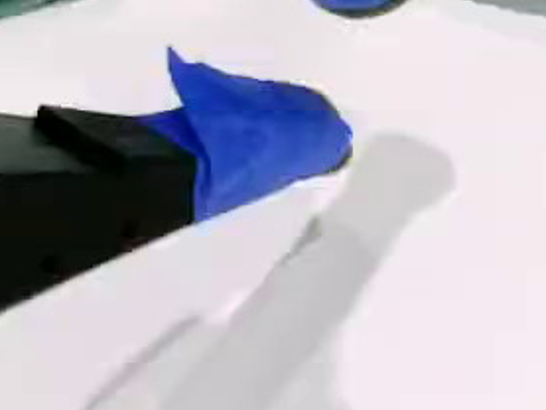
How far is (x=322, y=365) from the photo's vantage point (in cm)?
13.7

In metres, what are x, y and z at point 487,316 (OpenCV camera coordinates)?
(0.036, 0.019, 0.128)

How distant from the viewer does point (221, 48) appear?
0.177 meters

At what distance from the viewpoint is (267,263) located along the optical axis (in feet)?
0.490

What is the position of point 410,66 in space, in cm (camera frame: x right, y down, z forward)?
(2.8, -2.8, 15.5)

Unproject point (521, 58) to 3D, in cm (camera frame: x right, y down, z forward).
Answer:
(4.8, -2.9, 14.6)

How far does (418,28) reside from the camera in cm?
15.8

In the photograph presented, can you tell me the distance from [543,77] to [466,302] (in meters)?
0.046

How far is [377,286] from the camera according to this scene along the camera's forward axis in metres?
0.139

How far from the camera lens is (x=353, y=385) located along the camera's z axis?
133 millimetres

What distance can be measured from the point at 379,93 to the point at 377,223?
1.13 inches

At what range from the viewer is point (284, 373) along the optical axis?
13.9 centimetres

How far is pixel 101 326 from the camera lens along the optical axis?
159mm

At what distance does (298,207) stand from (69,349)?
0.053 metres

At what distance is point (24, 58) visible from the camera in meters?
0.203

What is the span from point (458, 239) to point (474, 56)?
3.9cm

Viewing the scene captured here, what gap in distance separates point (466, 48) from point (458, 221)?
38mm
